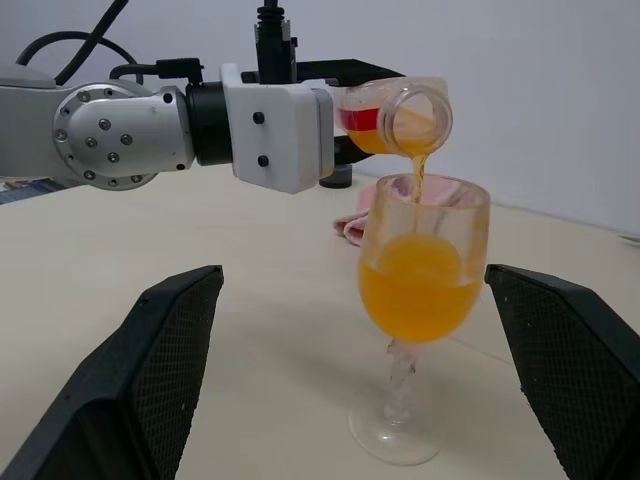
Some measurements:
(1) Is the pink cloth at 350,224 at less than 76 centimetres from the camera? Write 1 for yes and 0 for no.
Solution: 1
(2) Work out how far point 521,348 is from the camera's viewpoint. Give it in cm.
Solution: Roughly 8.8 centimetres.
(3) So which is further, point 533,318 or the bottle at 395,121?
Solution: The bottle at 395,121 lies farther out.
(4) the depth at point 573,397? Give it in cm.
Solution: Roughly 7.0 centimetres.
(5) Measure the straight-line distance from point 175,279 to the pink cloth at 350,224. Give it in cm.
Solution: ~43.1 centimetres
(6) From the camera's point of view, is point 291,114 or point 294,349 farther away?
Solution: The more distant is point 294,349.
